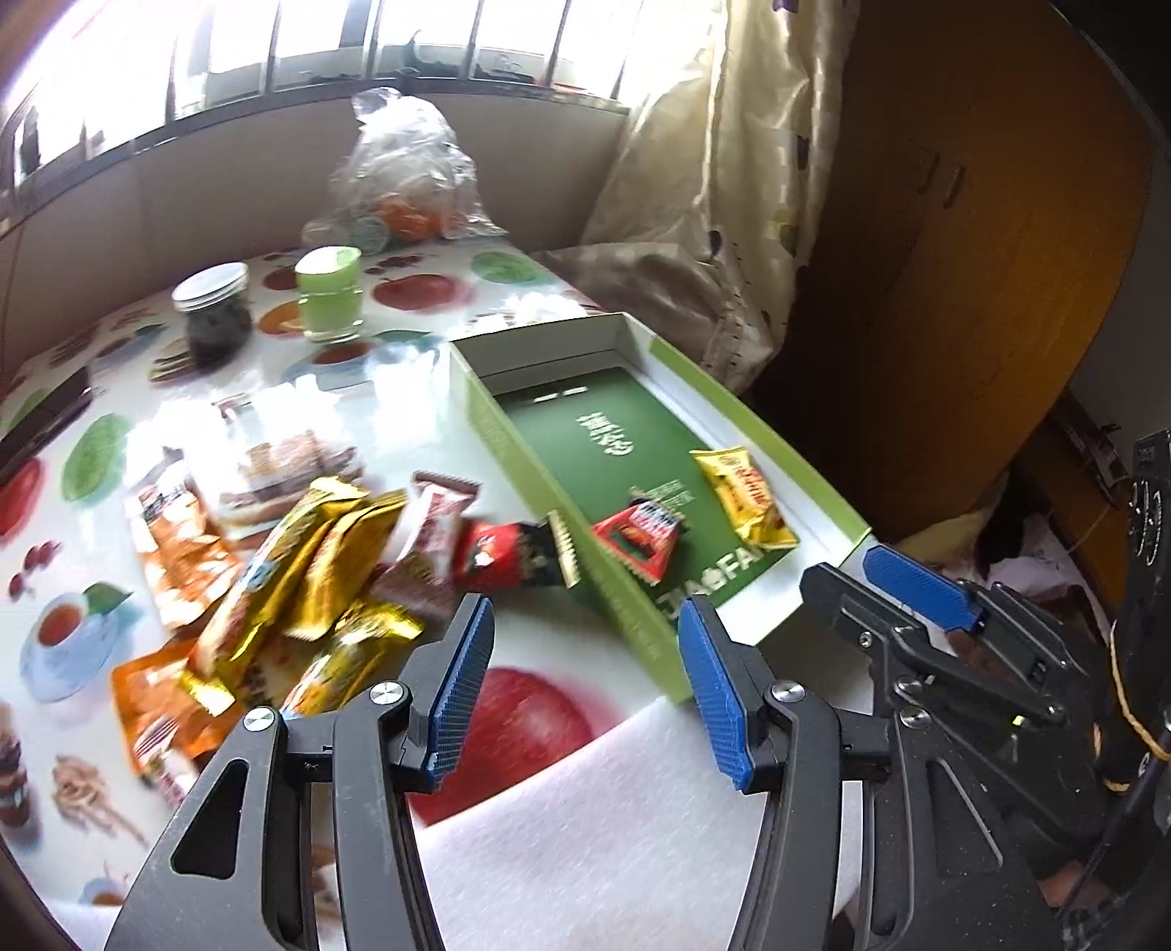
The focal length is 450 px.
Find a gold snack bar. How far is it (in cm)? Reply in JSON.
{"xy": [741, 490], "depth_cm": 24.2}
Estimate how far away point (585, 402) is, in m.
0.302
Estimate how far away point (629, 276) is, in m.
0.617
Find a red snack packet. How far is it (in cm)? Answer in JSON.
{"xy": [640, 536], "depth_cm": 20.6}
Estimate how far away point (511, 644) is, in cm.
18.7
